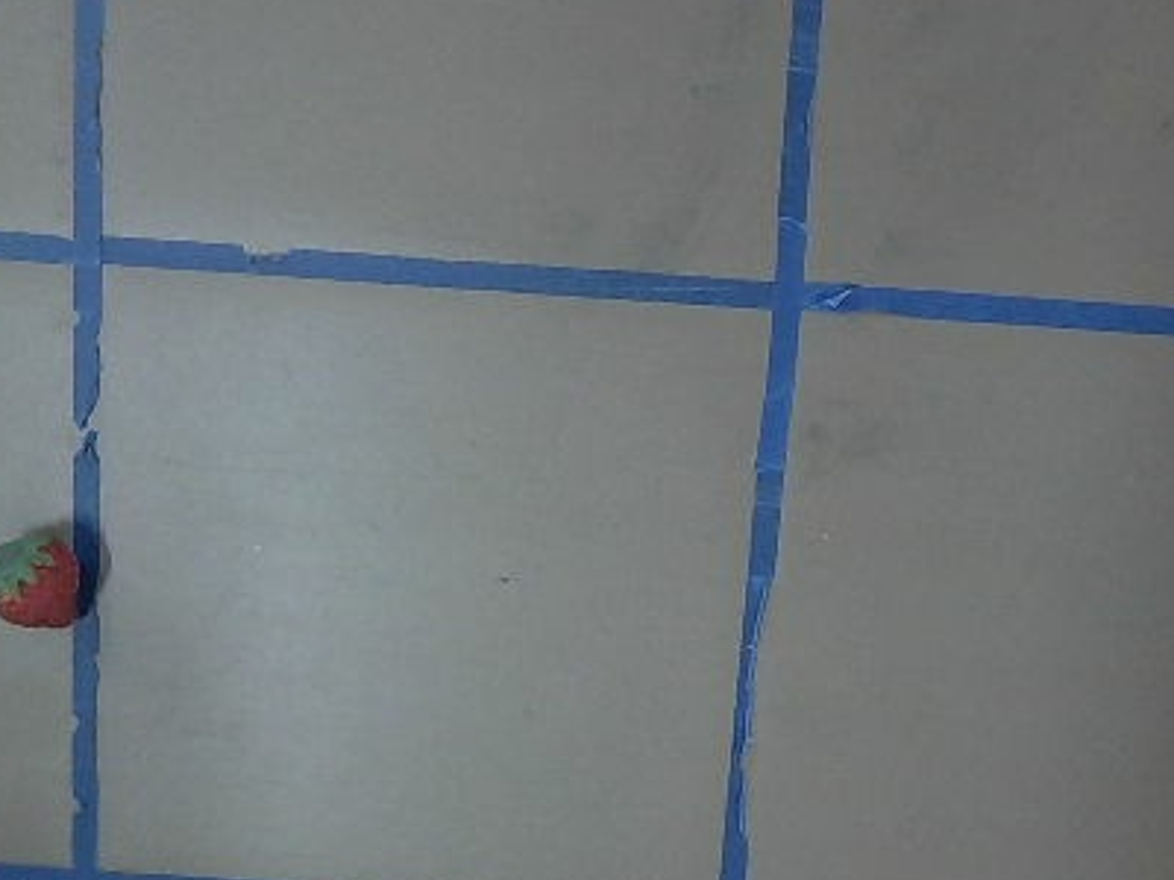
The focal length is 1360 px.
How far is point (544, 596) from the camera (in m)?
0.493
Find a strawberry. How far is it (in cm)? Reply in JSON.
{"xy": [27, 576], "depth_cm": 46.5}
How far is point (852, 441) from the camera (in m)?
0.482
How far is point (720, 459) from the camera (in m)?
0.484
